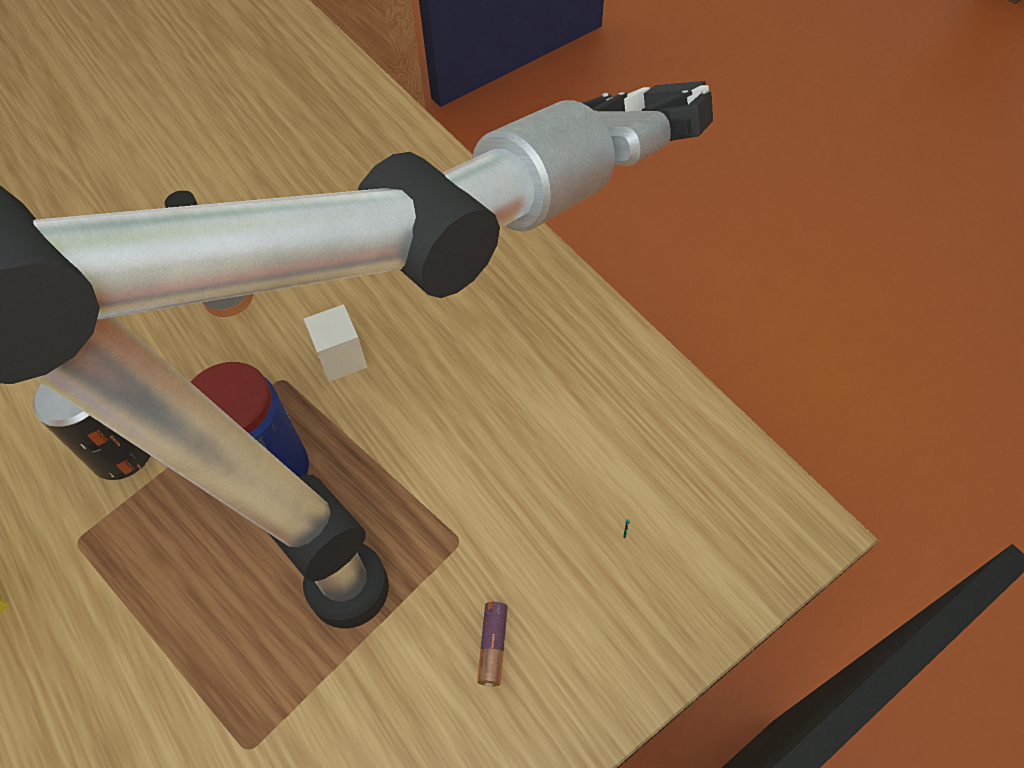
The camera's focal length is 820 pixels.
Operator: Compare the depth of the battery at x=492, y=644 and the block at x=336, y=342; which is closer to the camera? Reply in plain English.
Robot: The battery.
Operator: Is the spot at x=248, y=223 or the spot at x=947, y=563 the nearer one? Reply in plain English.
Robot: That's the spot at x=248, y=223.
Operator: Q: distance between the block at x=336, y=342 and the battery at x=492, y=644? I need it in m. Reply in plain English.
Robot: The distance is about 0.35 m.
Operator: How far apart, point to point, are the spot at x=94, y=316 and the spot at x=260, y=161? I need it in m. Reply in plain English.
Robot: It comes to 0.82 m.
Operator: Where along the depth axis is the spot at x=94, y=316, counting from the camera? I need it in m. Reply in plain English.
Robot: Roughly 0.33 m from the viewpoint.
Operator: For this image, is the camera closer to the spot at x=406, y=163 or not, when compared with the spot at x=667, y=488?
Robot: Yep.
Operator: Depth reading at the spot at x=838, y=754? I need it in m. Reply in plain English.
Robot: I'd estimate 1.29 m.
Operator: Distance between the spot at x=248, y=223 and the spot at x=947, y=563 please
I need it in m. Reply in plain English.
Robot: Somewhere around 1.45 m.
